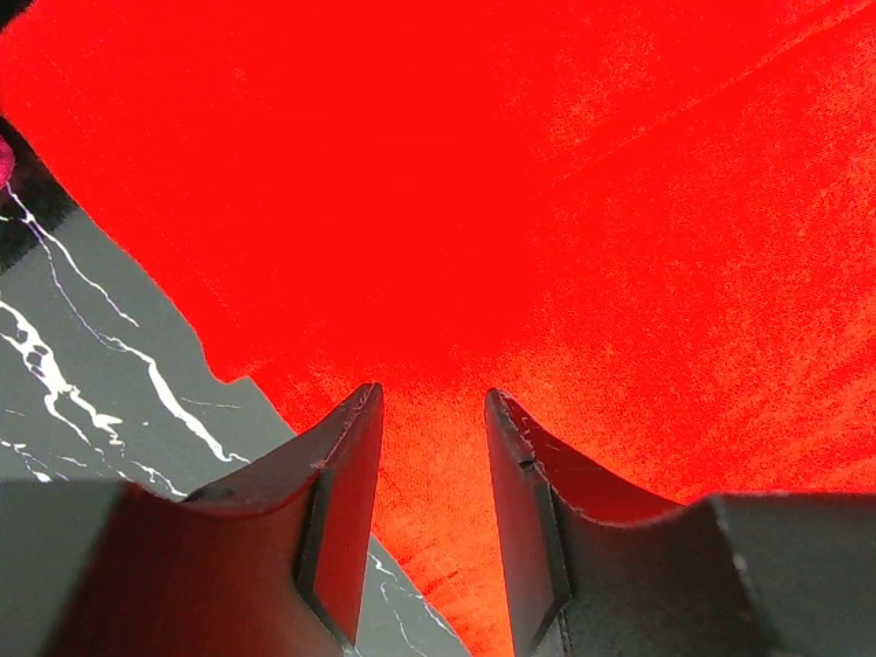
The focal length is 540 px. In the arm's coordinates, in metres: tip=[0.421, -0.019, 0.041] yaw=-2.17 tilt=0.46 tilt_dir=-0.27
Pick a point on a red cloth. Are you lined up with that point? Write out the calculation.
Red cloth: at (597, 208)
Going straight down, the gripper lands at: (448, 357)
Gap right in the image ≈ 0.040 m
Gap up in the image ≈ 0.051 m
Image right, in the arm's axes = (cos(yaw), sin(yaw)) = (cos(-2.17), sin(-2.17)) = (-0.564, -0.826)
Image up, in the arm's axes = (-sin(yaw), cos(yaw)) = (0.826, -0.564)
Move = gap right × image right + gap up × image up = 0.040 × (-0.564, -0.826) + 0.051 × (0.826, -0.564) = (0.020, -0.062) m
New position = tip + move = (0.421, -0.019) + (0.020, -0.062) = (0.441, -0.081) m
Length of the move = √(0.020² + (-0.062)²) = 0.065 m
Lined up (within 0.02 m)? 0.065 ≥ 0.02, so no
